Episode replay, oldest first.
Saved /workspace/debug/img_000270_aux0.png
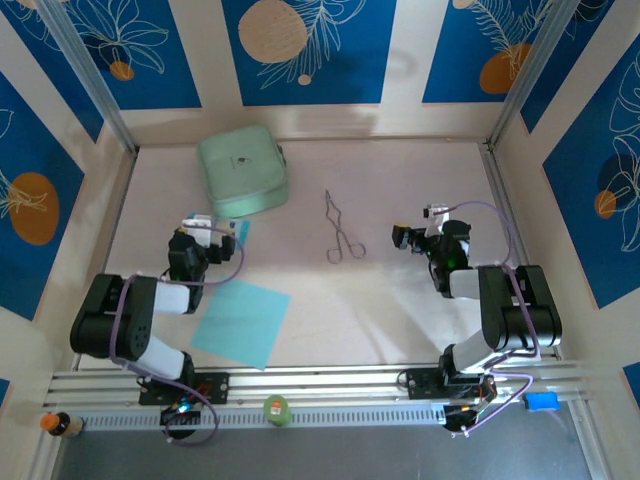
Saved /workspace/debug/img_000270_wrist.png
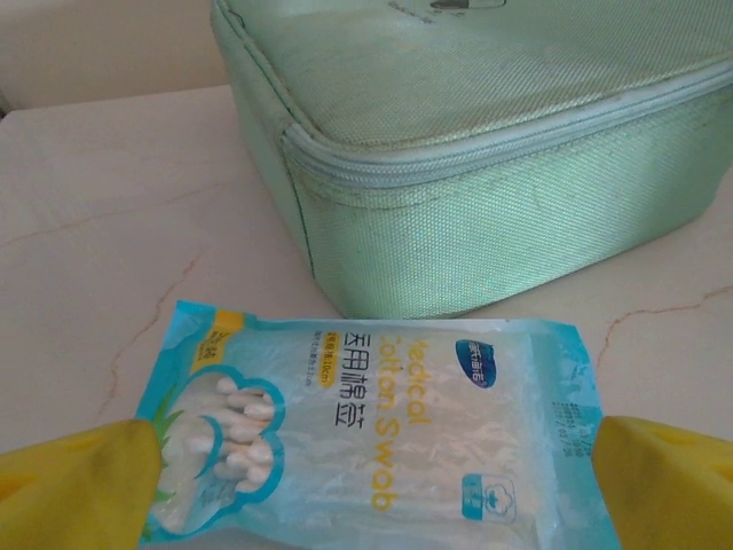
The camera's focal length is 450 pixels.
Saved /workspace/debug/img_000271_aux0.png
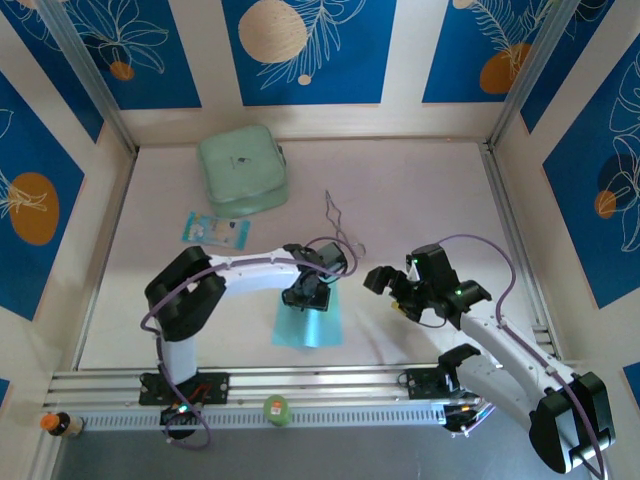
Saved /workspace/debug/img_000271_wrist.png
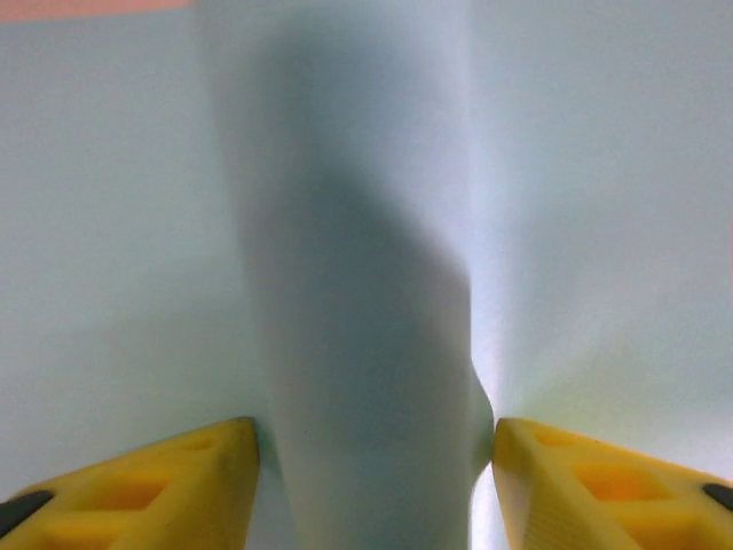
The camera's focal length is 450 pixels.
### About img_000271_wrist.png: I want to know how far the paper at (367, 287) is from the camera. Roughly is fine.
~8 centimeters

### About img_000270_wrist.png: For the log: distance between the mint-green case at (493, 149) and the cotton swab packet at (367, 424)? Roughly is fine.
~10 centimeters

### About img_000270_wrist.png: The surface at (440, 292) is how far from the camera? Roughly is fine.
~18 centimeters

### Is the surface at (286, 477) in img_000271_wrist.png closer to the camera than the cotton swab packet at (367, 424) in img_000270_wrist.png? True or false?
true

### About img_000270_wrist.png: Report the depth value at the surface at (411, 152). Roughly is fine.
~14 centimeters

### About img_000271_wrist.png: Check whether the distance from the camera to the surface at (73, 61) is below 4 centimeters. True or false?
false

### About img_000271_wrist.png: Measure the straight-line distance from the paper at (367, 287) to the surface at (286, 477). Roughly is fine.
~5 centimeters

